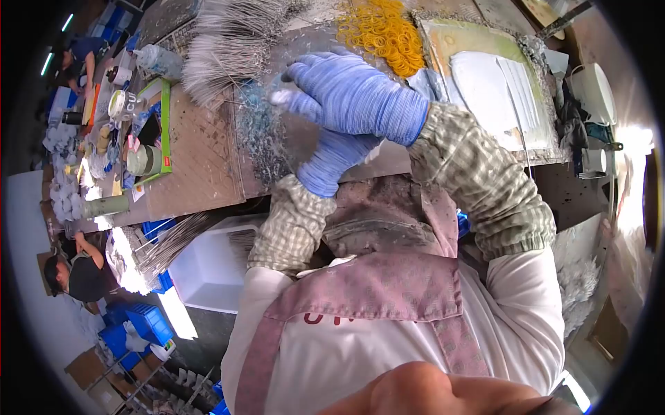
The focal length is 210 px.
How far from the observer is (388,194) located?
0.478 metres

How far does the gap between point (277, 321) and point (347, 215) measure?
297 mm

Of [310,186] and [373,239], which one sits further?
[373,239]

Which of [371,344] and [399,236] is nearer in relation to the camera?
[371,344]

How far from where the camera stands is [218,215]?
0.746m

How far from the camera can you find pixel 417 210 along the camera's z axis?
442 millimetres

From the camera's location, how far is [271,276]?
0.286m

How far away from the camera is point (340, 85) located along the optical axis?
0.180 m

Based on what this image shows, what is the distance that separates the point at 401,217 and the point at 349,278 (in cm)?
23.3

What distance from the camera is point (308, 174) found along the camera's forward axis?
0.942ft

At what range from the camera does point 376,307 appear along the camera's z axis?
199mm

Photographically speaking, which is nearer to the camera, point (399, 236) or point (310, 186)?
point (310, 186)

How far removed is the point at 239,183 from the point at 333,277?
323 mm

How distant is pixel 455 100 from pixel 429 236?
11.58 inches

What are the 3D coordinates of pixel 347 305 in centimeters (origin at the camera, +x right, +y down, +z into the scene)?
(1.5, 11.3, 21.2)

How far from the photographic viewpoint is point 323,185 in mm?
288

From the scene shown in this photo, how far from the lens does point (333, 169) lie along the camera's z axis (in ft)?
0.917

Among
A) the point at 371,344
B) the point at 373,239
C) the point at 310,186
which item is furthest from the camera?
the point at 373,239

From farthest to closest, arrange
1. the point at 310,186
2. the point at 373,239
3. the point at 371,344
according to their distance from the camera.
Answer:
the point at 373,239, the point at 310,186, the point at 371,344

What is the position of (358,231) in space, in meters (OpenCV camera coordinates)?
(0.044, 0.054, 0.386)

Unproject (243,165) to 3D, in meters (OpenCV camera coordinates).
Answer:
(-0.205, -0.084, 0.451)

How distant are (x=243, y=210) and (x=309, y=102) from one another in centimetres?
72.4

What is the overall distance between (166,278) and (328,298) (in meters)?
0.998
